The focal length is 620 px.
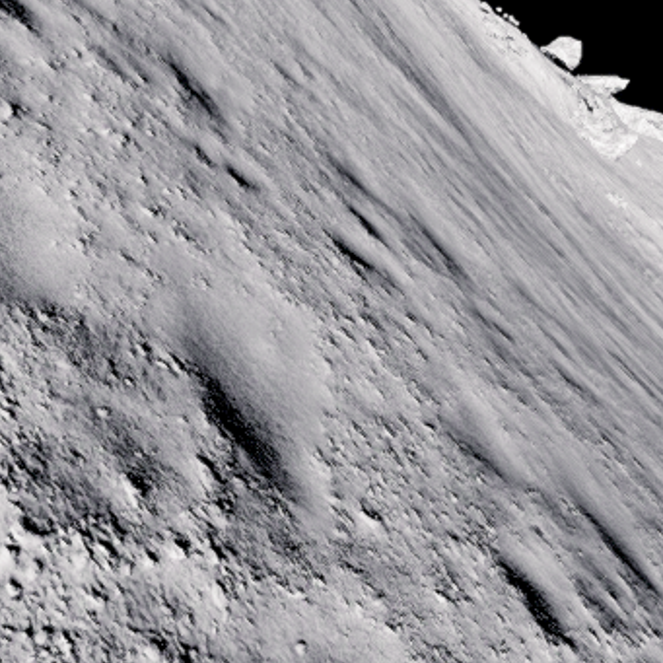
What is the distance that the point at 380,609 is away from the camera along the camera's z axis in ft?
10.8

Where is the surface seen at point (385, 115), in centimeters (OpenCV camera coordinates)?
(107, -433, 1207)

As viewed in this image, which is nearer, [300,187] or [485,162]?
[300,187]

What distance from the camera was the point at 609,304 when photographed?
1670cm

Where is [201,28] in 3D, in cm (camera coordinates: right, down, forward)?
(-166, -388, 746)

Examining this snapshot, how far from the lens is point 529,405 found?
22.2ft

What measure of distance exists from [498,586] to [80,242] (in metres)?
3.30

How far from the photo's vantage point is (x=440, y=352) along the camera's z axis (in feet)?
19.8

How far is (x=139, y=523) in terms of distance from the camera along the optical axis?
2602mm

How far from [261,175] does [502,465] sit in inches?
132

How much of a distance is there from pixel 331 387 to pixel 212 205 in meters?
1.73

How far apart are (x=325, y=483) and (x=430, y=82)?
1891 centimetres

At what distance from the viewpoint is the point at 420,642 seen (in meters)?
3.35

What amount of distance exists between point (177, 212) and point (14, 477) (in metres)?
2.44

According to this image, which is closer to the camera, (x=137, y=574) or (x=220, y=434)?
(x=137, y=574)

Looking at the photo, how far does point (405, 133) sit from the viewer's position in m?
12.3

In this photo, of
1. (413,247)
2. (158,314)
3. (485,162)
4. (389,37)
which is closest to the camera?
(158,314)

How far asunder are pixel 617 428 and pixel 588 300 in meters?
6.57

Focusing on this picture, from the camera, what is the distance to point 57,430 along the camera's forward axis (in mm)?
2587

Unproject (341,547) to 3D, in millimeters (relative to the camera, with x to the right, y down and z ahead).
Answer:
(40, 1091, 3367)

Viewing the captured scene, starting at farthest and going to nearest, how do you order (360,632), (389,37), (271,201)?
(389,37) → (271,201) → (360,632)

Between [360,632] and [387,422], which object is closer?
[360,632]

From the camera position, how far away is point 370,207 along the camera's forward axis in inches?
301
